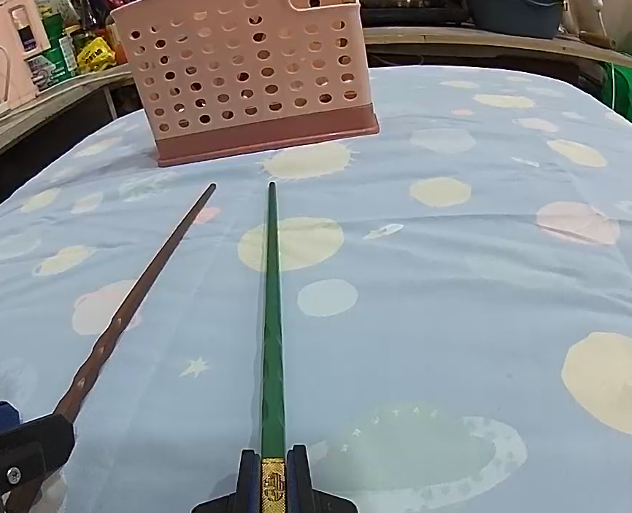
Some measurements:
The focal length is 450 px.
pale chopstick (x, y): Not visible.
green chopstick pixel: (274, 316)
